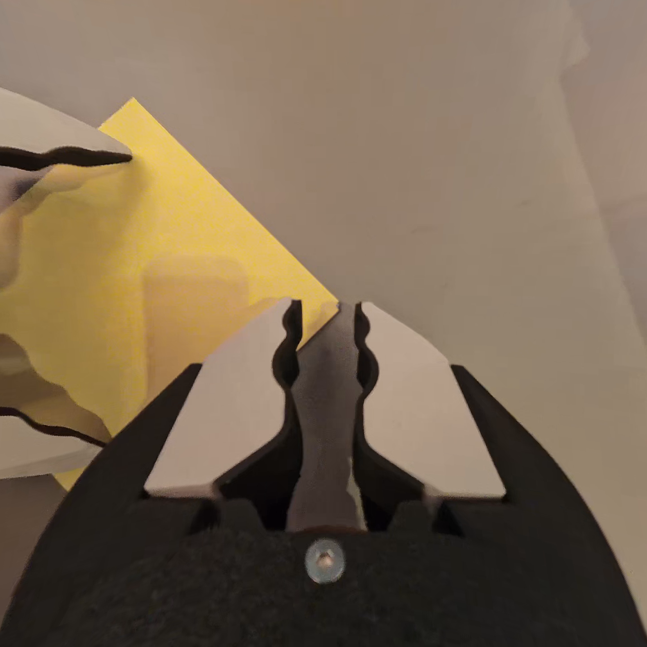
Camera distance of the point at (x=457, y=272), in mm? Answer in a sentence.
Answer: The point at (x=457, y=272) has a depth from the camera of 164mm.
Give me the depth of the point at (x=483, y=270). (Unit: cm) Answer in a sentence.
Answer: The distance between the lens and the point at (x=483, y=270) is 16.4cm.
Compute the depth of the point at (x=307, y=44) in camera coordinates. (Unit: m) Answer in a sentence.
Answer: From the viewpoint of this photo, the point at (x=307, y=44) is 0.178m away.
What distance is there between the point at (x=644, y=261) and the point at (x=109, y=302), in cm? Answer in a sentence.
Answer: The 3D distance between the point at (x=644, y=261) and the point at (x=109, y=302) comes to 26.7cm.
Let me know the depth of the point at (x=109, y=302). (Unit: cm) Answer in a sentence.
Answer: Measured from the camera, the point at (x=109, y=302) is 16.5cm away.
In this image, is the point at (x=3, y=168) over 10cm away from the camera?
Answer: Yes
